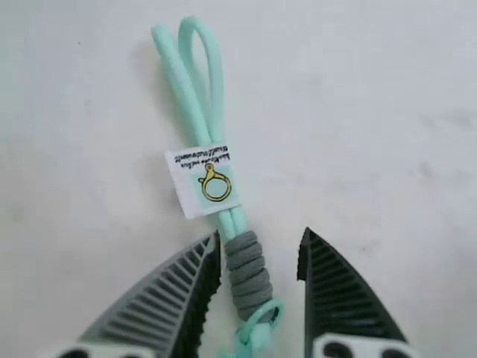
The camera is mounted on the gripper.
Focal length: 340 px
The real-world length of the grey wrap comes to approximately 3 cm.
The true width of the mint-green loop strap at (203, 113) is 2 cm.
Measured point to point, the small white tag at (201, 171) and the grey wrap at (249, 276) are 5 cm apart.
